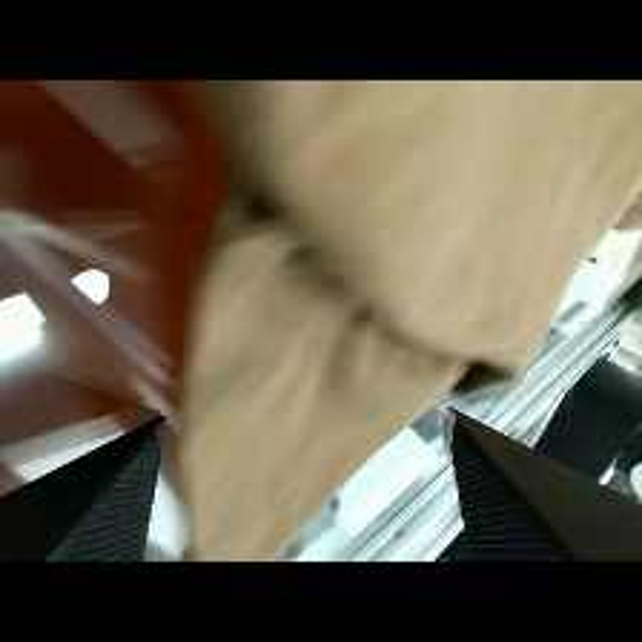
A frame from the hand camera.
### Could you estimate how much farther the spot at pixel (193, 276) is from the camera than the spot at pixel (227, 107)?
27 millimeters

### For this image, determine the depth of the spot at pixel (21, 502).
A: 257 millimeters
B: 154 millimeters
C: 431 millimeters
D: 92 millimeters
D

### Please compute the straight-line distance between the spot at pixel (577, 439) and the spot at pixel (227, 107).
A: 423 millimeters
B: 657 millimeters
B

### distance camera the spot at pixel (577, 439)
A: 699 millimeters
B: 1068 millimeters
A

### how far is it the spot at pixel (233, 150) to the spot at pixel (21, 502)
A: 81 millimeters
B: 52 millimeters
A

### Looking at this photo, what's the depth of the spot at pixel (267, 336)?
A: 110 millimeters
B: 199 millimeters
B

### 200 millimeters: is the spot at pixel (233, 150) farther than that from the camera?
A: No
B: Yes
A

